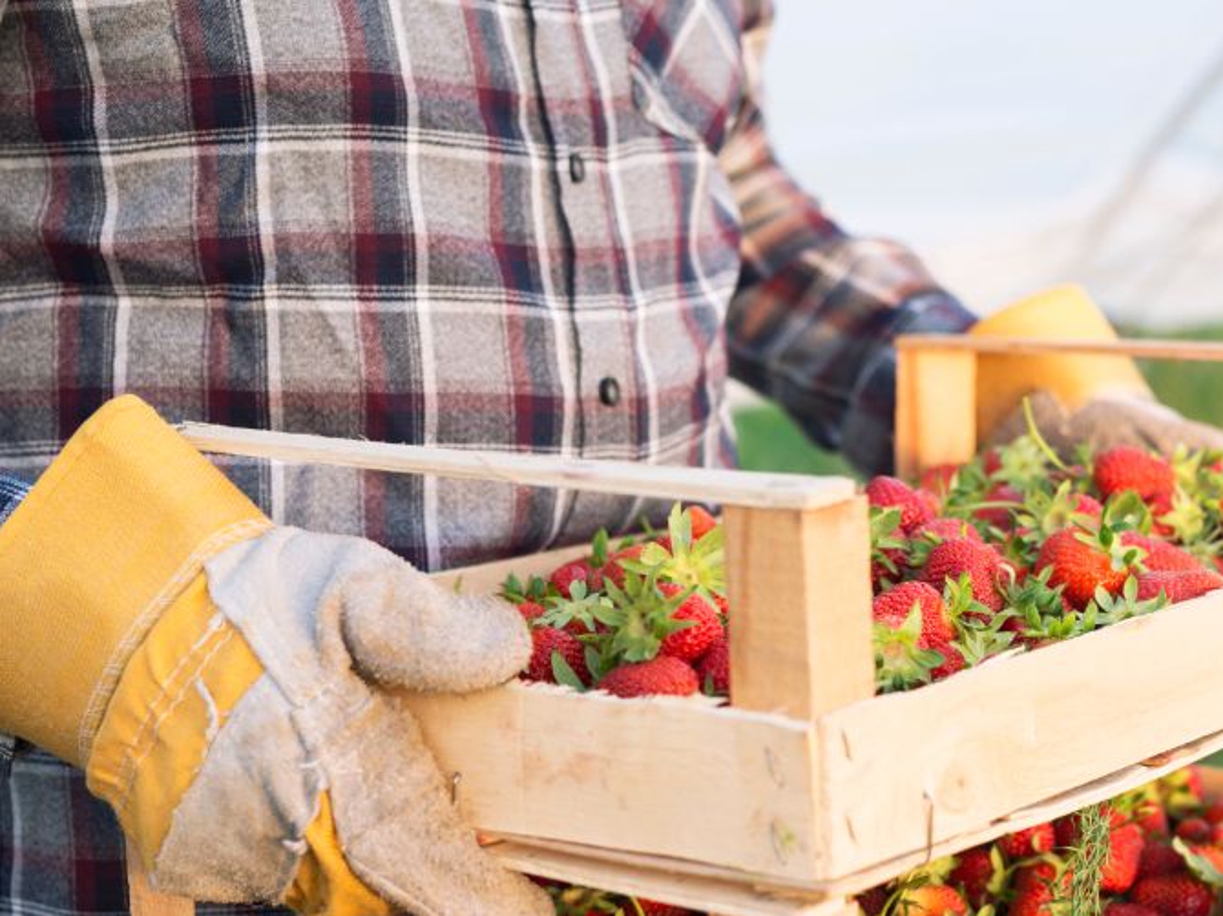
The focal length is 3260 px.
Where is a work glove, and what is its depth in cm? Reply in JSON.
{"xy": [238, 687], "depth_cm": 109.8}
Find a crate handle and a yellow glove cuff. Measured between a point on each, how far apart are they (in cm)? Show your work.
Crate handle: at (533, 468), depth ≈ 110.3 cm
Yellow glove cuff: at (88, 575), depth ≈ 112.8 cm
Difference across the image ≈ 16.1 cm
Depth difference = 112.8 − 110.3 = 2.5 cm
Straight-line distance = √(difference across the image² + depth difference²) = √(16.1² + 2.5²) = 16.3 cm
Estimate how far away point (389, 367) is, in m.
1.33
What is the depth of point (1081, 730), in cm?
119.5
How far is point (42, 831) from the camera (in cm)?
133.6
